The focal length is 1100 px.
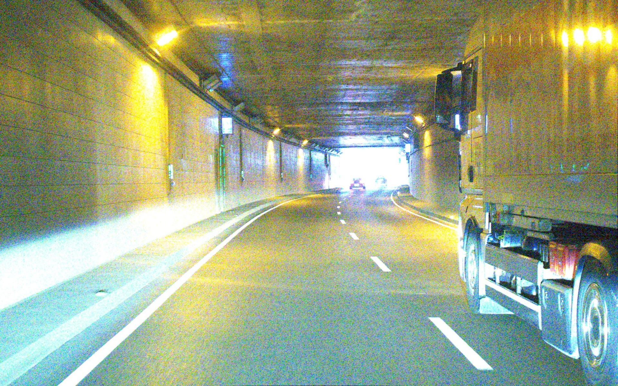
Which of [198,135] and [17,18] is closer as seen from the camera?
[17,18]

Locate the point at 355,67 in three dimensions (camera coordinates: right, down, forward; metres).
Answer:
(1.39, -3.48, 31.74)

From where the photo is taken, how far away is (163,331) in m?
10.6

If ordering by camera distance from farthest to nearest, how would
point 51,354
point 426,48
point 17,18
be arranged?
point 426,48, point 17,18, point 51,354

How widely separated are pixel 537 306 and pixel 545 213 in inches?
34.1

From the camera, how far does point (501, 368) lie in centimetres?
878

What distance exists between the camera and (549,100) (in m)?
8.66

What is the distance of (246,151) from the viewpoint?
47307 mm

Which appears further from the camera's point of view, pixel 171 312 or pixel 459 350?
pixel 171 312

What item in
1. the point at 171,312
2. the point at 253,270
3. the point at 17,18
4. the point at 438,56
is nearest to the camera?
the point at 17,18

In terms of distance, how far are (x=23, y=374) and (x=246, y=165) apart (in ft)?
129

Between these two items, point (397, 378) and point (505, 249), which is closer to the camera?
point (397, 378)

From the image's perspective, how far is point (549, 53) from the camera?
8690 millimetres

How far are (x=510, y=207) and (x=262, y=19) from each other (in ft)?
40.0

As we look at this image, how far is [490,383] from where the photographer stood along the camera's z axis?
321 inches

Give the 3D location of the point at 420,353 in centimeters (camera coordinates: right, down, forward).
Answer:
(97, 139, 942)

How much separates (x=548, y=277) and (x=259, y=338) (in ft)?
9.38

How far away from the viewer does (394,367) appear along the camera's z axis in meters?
8.78

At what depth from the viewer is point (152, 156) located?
67.8 feet

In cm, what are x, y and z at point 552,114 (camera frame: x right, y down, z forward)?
(191, -58, 861)

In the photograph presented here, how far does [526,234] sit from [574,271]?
6.35 feet

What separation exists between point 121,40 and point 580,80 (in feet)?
35.6

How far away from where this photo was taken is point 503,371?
8646 mm
